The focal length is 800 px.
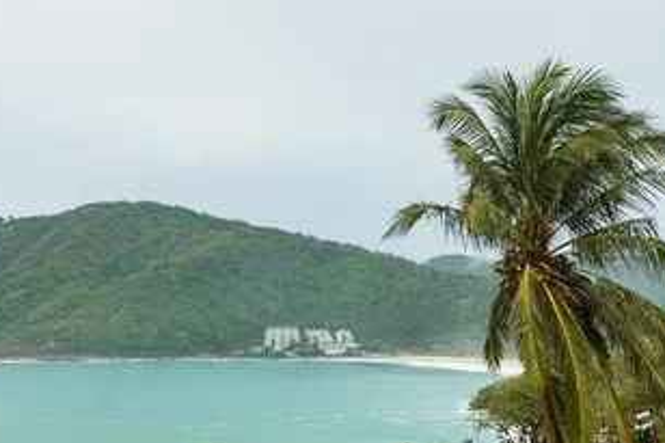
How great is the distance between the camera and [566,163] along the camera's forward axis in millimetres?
10711

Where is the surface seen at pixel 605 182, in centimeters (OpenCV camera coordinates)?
(359, -52, 1087)

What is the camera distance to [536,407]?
99.3 ft

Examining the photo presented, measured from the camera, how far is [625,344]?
1062cm

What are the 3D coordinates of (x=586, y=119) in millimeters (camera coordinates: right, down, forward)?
(3371, -1361, 10962)

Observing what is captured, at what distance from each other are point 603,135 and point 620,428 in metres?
3.69

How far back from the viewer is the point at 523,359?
9678 mm

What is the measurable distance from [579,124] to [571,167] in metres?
0.69

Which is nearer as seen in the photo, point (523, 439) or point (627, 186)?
point (627, 186)

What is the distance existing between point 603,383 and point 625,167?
279cm

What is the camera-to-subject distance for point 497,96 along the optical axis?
11.2 meters

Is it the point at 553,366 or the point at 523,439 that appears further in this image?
the point at 523,439

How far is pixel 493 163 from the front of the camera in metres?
11.4

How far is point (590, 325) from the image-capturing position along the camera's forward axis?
10.9 m

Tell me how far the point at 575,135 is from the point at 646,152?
0.90m

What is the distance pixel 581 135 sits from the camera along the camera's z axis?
10500mm

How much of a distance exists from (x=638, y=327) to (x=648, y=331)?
0.13 metres

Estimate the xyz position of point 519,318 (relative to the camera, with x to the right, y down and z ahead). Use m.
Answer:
(2.21, 1.16, 9.74)

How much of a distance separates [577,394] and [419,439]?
63.3 meters

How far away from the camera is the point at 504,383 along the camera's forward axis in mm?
35707

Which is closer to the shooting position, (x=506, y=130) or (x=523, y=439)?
(x=506, y=130)
